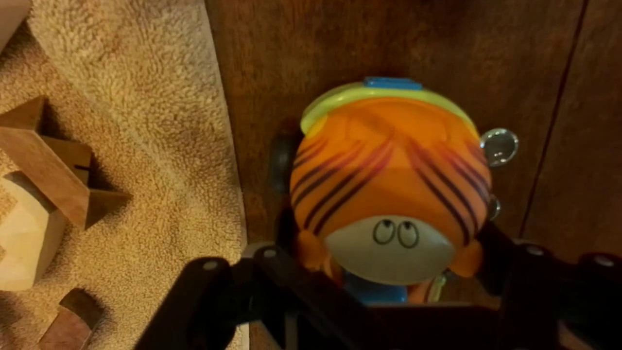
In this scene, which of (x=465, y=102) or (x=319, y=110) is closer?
(x=319, y=110)

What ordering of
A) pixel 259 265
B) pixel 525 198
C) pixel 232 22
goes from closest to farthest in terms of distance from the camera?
pixel 259 265 < pixel 232 22 < pixel 525 198

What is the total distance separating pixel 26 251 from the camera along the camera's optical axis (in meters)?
0.187

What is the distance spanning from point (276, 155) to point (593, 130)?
0.486 ft

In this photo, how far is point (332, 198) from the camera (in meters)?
0.123

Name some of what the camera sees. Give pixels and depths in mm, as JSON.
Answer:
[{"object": "orange towel", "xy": [160, 160], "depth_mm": 177}, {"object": "toy car", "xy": [393, 179], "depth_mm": 119}]

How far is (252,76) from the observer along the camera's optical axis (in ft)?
0.551

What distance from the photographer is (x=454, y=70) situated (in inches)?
6.32

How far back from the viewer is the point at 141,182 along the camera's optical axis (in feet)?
0.617

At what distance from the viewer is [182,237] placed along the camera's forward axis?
0.202m

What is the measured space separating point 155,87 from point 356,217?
10.6 centimetres

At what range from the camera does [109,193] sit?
17.9 centimetres

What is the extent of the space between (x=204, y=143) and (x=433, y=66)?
0.376 feet

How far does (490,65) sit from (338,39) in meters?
0.068

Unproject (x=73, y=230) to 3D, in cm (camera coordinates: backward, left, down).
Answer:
(-20.5, 13.8, 3.0)

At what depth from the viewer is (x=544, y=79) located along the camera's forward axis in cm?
15.9

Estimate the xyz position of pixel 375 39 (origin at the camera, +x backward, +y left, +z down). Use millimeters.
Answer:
(-157, -27, -61)

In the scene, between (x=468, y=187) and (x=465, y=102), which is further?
(x=465, y=102)
